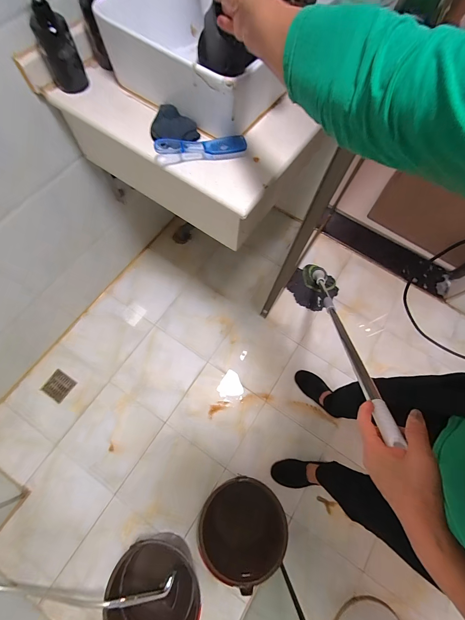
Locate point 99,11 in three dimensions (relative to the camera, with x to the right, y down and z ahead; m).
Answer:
(-0.250, -0.560, 0.504)

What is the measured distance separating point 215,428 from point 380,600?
2.579ft

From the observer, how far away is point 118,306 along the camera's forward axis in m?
1.232

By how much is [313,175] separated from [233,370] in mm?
999

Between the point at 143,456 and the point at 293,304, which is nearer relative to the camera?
the point at 143,456

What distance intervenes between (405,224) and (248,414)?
1318mm

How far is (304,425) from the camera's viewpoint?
1.106 meters

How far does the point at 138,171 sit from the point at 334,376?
1036 millimetres

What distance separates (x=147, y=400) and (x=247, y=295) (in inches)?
24.88

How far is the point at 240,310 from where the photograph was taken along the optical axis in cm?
124.5

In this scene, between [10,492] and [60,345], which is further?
[60,345]

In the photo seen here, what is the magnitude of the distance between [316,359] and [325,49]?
106.3cm

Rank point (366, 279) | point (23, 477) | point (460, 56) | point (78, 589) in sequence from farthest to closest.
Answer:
point (366, 279)
point (23, 477)
point (78, 589)
point (460, 56)

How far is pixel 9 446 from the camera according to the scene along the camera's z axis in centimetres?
103.4

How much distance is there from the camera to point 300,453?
41.67 inches

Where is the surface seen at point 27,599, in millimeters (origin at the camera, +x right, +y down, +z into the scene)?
(-652, 921, 855)

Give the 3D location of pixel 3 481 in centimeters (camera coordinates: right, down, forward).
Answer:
(-82.9, 62.0, 97.2)

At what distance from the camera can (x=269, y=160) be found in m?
0.591

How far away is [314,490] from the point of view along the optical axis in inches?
40.56

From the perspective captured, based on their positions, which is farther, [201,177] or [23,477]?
[23,477]

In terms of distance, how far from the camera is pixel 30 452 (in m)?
1.033

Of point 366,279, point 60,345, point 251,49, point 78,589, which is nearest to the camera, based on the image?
point 251,49

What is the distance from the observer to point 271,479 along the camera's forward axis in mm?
1028
